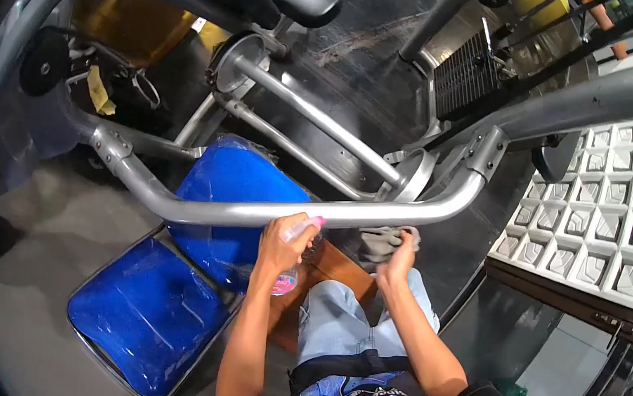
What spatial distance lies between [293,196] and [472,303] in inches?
55.17

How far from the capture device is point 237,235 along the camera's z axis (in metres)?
0.660

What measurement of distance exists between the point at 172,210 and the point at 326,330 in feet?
1.519

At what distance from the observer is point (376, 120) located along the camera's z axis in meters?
1.138

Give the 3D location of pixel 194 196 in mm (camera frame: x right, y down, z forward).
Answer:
(-355, -3, 675)

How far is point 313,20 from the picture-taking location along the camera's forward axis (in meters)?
0.828

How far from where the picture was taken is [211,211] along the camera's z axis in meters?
0.527

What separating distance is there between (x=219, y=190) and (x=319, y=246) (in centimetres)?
38.4

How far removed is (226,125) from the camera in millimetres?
1117

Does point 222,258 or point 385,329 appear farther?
point 222,258

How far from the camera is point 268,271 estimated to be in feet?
1.207

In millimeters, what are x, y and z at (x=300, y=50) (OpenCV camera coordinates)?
(-94, -727, 1099)

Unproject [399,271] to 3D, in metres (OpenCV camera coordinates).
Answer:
(0.143, 0.129, 0.415)

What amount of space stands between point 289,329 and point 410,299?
62.1 centimetres

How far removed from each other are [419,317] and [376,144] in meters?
0.903

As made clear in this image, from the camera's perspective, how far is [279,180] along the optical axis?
27.98 inches

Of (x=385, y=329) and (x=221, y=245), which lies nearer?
(x=385, y=329)

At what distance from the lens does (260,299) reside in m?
0.348

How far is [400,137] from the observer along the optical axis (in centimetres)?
114.7

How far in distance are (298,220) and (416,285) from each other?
469 millimetres
